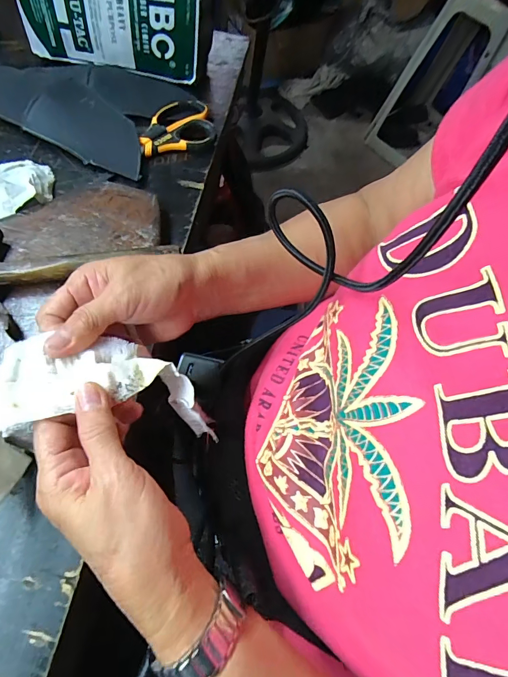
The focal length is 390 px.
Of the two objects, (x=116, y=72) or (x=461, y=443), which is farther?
(x=116, y=72)

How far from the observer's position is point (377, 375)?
209mm

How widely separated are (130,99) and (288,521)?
569 mm

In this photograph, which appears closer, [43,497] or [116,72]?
[43,497]

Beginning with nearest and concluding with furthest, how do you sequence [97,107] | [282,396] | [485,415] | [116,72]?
[485,415], [282,396], [97,107], [116,72]

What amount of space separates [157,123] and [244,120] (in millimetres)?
1183

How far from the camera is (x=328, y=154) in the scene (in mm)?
1563

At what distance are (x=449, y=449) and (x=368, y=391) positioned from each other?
0.046 metres

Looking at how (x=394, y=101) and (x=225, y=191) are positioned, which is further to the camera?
(x=394, y=101)

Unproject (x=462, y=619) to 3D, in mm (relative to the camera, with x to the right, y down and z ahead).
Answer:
(71, 97, 152)

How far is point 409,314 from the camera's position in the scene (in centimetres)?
20.5

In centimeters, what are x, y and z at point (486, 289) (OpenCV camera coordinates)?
(9.9, -2.3, 18.4)

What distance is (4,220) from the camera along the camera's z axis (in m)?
0.361

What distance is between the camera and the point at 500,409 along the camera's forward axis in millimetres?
164

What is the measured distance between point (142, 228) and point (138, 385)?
200 mm

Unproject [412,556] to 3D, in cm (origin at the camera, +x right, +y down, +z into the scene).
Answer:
(6.1, 8.6, 16.9)

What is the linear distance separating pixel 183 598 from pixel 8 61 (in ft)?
2.168

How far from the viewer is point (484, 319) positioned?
0.179 metres

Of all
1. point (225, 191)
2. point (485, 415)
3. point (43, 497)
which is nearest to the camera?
point (485, 415)

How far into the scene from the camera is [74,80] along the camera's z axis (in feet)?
1.490

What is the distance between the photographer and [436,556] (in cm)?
16.3

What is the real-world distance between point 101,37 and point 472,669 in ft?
2.099

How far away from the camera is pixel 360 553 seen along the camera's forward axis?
0.189m
